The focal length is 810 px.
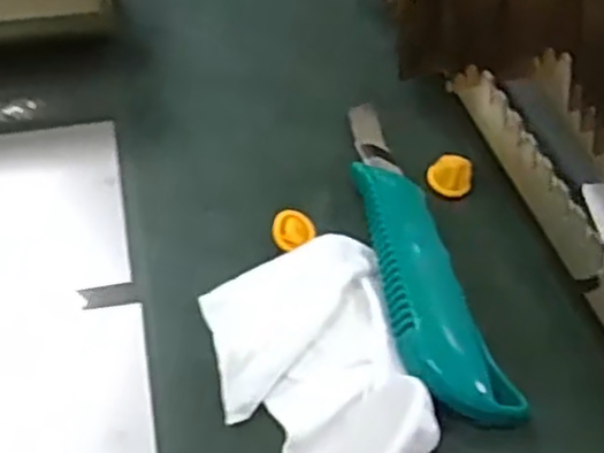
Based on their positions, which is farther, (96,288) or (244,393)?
(96,288)

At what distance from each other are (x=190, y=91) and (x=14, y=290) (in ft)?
0.463

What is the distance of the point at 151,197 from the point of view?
0.388 m

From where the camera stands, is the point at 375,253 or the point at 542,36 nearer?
the point at 375,253

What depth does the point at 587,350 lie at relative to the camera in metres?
0.356

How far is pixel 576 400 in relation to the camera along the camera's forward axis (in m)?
0.342

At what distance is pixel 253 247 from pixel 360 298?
0.057 m

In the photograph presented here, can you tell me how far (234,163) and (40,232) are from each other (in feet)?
0.325

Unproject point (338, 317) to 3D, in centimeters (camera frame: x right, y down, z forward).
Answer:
(1.6, 3.9, 34.6)

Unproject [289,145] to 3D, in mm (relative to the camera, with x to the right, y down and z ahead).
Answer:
(-6, -41, 414)

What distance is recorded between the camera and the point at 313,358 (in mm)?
339

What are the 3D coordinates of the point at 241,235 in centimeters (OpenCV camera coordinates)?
(-2.8, 0.4, 37.7)

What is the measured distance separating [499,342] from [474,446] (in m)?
0.051

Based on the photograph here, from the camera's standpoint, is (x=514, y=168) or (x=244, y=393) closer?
(x=244, y=393)

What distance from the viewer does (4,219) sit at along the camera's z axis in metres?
0.377

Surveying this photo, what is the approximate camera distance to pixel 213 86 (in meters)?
0.432

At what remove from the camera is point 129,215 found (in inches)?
14.95

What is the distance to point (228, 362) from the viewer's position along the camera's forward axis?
32.2cm

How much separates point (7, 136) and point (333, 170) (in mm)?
166

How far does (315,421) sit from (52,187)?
17.2 centimetres

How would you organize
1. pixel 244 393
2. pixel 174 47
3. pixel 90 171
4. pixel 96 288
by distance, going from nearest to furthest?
pixel 244 393, pixel 96 288, pixel 90 171, pixel 174 47

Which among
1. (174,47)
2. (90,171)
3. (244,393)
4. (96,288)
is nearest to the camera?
(244,393)

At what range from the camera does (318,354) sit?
1.114ft
